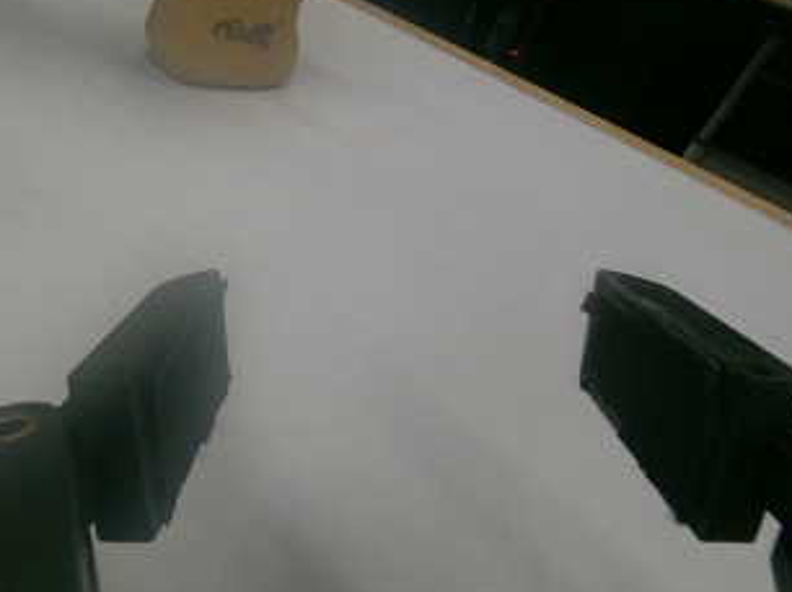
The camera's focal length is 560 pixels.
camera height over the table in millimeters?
It's 131 millimetres up.
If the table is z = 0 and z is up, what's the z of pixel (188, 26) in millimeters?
Its height is 31 millimetres.
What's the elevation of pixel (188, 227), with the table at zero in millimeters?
Its height is 0 millimetres.
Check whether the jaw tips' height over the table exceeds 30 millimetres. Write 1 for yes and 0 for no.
1
